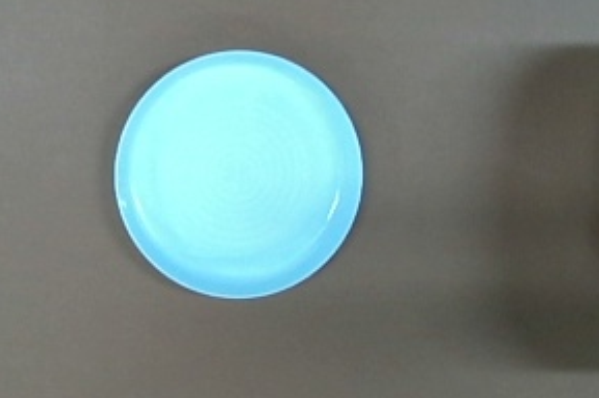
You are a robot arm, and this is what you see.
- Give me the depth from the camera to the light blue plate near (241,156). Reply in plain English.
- The light blue plate near (241,156) is at a depth of 61.5 centimeters.
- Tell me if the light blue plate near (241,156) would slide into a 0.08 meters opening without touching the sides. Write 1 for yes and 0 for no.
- 0
